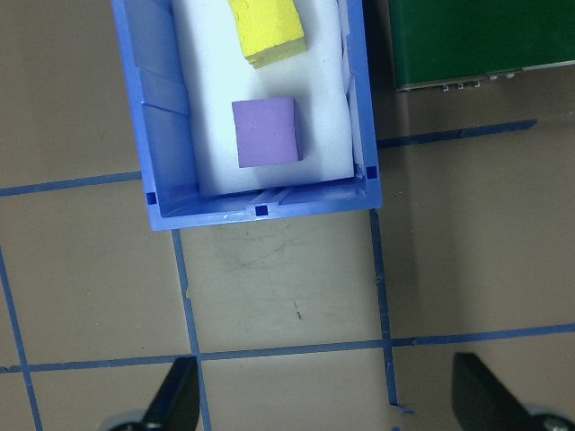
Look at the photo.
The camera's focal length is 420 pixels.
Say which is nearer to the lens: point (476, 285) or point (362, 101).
point (362, 101)
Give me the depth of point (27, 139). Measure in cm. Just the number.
50.9
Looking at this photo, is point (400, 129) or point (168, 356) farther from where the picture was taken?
point (168, 356)
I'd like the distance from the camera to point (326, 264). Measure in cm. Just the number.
49.8
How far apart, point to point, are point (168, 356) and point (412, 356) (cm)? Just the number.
31.0
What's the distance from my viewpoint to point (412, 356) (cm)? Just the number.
50.6
